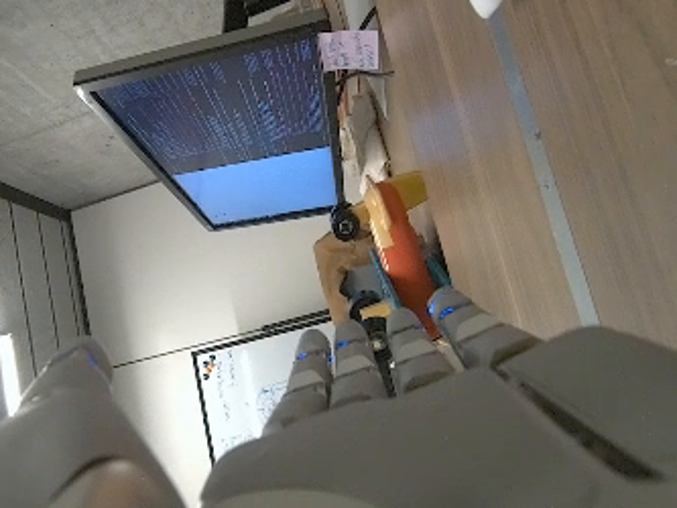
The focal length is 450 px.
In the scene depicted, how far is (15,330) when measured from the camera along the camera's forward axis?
5.576 ft

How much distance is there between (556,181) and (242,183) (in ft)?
2.56

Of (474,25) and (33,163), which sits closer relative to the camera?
(474,25)

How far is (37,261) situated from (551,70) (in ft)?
7.64

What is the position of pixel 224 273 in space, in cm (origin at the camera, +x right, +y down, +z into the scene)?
(-60.6, 9.4, 229.3)

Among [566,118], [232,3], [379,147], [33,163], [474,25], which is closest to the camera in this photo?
[566,118]

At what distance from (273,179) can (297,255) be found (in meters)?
1.33

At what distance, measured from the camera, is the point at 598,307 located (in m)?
0.26

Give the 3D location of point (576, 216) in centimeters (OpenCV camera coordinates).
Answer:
(11.4, -1.6, 25.5)

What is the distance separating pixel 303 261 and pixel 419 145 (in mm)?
1778

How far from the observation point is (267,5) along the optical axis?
2.183ft

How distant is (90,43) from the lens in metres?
1.34

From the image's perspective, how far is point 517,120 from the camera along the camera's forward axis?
0.29 metres

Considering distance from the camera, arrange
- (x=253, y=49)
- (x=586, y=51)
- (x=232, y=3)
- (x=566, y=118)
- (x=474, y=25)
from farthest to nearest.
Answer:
(x=232, y=3) → (x=253, y=49) → (x=474, y=25) → (x=566, y=118) → (x=586, y=51)

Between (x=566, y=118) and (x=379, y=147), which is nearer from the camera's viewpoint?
(x=566, y=118)

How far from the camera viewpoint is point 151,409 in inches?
85.74

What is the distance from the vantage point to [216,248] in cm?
232.1

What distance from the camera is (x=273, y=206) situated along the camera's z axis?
3.638ft

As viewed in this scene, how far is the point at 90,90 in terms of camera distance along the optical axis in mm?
615

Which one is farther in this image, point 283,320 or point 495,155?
point 283,320

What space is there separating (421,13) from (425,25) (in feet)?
0.04

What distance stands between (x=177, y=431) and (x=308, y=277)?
99.0 centimetres

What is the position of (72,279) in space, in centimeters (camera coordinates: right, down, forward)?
(-143.9, 12.2, 219.9)
